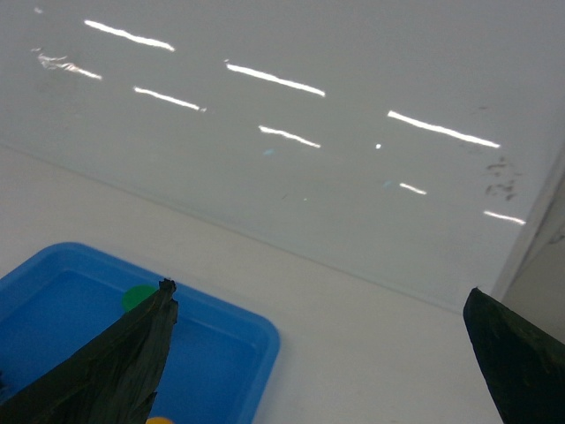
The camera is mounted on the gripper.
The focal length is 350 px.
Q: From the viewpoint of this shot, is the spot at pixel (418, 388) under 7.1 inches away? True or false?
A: false
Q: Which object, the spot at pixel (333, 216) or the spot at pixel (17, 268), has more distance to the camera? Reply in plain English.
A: Of the pair the spot at pixel (333, 216) and the spot at pixel (17, 268), the one farther out is the spot at pixel (333, 216).
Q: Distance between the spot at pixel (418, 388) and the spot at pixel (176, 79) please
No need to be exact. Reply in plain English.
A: Straight-line distance, the spot at pixel (418, 388) to the spot at pixel (176, 79): 23 inches.
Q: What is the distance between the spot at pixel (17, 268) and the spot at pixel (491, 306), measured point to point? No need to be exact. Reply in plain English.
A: A string stretched from the spot at pixel (17, 268) to the spot at pixel (491, 306) would measure 20 inches.
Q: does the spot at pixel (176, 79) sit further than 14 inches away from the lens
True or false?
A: true
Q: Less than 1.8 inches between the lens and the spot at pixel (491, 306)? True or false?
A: false
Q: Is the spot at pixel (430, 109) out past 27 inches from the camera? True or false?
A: false
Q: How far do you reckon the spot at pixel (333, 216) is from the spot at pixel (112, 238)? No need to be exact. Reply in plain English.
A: The direct distance between the spot at pixel (333, 216) and the spot at pixel (112, 238) works out to 14 inches.
